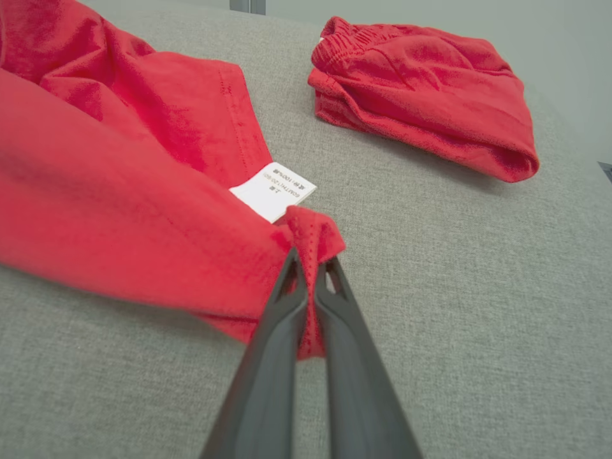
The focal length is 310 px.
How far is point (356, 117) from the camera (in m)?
0.20
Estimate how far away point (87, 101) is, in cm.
17.6
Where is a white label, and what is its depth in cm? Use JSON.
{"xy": [275, 190], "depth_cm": 17.5}
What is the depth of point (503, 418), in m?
0.13
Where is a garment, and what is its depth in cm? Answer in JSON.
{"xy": [417, 85], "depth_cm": 20.7}
